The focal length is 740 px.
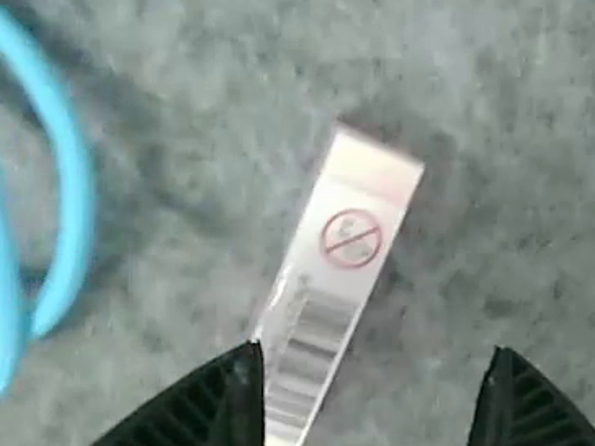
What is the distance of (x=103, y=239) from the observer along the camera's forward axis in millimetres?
150

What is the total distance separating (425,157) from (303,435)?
6.5 centimetres

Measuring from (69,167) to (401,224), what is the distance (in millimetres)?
65

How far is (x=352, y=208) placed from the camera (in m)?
0.14

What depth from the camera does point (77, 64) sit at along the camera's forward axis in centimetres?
14.3

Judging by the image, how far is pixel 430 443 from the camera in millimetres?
157

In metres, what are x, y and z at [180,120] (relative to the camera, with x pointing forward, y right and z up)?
(0.145, -0.023, 0.020)

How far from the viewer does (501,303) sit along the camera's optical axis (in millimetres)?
151

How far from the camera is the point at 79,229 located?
0.459 feet

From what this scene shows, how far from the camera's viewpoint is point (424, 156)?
145 mm

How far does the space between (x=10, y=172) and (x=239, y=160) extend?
44mm

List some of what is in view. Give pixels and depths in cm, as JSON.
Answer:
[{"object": "small white block", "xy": [329, 289], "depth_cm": 14.9}]

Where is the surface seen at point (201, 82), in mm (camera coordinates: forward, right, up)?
(143, -18, 27)

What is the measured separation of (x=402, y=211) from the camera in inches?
5.70
